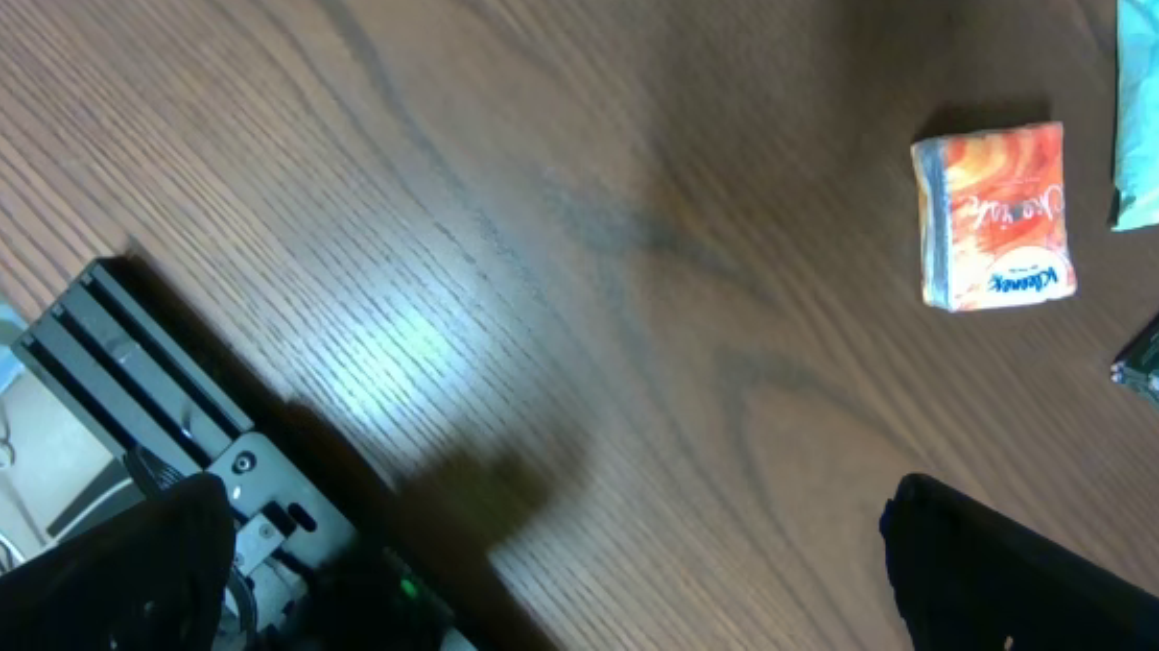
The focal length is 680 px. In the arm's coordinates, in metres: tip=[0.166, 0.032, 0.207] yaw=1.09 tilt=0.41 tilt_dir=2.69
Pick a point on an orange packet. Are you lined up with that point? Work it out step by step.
Orange packet: pixel (990, 174)
Spot straight below the gripper: (556, 325)
Error right in the picture: about 0.174 m
Error up in the picture: about 0.067 m
Picture right, in the arm's axes = (cos(yaw), sin(yaw)) = (cos(1.09), sin(1.09)) = (0.462, 0.887)
Picture up, in the arm's axes = (-sin(yaw), cos(yaw)) = (-0.887, 0.462)
Move = error right * picture right + error up * picture up = 0.174 * (0.462, 0.887) + 0.067 * (-0.887, 0.462) = (0.021, 0.185) m
New position = tip + move = (0.166, 0.032) + (0.021, 0.185) = (0.187, 0.217) m
Length of the move = sqrt(0.021^2 + 0.185^2) = 0.186 m
Lined up (within 0.02 m)? 0.186 >= 0.02, so no
